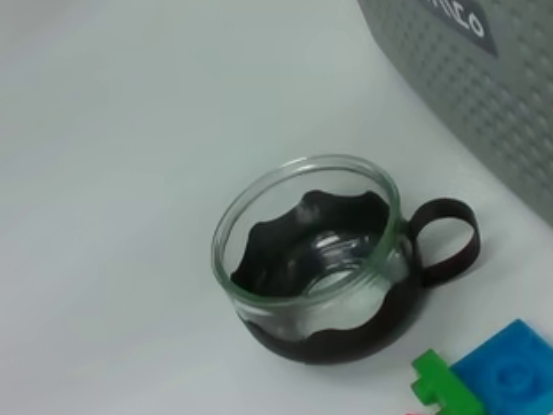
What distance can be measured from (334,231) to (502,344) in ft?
0.286

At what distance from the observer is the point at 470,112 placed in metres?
0.404

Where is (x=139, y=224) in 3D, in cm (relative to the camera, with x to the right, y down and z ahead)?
(-6.5, 0.8, 50.6)

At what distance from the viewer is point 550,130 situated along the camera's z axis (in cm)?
34.5

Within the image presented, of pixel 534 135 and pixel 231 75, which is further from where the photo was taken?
pixel 231 75

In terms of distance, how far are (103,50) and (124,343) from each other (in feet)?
0.742

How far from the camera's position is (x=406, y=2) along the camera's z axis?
0.405m

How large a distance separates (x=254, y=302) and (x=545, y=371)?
0.101m

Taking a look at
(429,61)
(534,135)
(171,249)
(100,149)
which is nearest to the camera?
(534,135)

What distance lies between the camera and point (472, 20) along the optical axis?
1.148 feet

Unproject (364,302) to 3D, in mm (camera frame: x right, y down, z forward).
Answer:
(31, 33, 379)

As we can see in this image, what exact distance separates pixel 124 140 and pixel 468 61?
232 mm

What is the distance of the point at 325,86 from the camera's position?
1.717 ft

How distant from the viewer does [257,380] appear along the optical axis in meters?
0.417

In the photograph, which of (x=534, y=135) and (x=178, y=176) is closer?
(x=534, y=135)

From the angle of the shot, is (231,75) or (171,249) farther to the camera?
(231,75)

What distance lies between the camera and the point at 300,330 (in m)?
0.387

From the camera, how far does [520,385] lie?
0.363 m

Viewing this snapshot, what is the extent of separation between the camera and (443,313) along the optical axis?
40.6cm

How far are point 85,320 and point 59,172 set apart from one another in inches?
4.34

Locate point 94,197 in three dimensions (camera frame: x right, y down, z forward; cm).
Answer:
(-9.1, -0.5, 53.2)

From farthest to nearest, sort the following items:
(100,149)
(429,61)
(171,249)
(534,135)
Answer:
(100,149) → (171,249) → (429,61) → (534,135)

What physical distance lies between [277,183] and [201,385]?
3.37 inches
